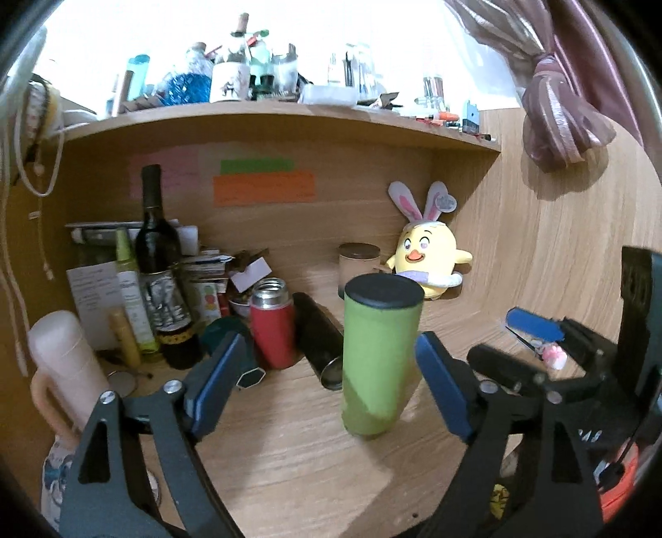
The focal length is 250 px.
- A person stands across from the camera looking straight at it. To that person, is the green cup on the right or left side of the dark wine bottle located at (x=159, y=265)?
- left
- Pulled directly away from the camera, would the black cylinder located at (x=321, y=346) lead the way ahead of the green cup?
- yes
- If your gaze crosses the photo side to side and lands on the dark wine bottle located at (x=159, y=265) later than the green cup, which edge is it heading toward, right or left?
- left
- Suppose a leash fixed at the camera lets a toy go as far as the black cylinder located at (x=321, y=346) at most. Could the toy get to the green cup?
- yes
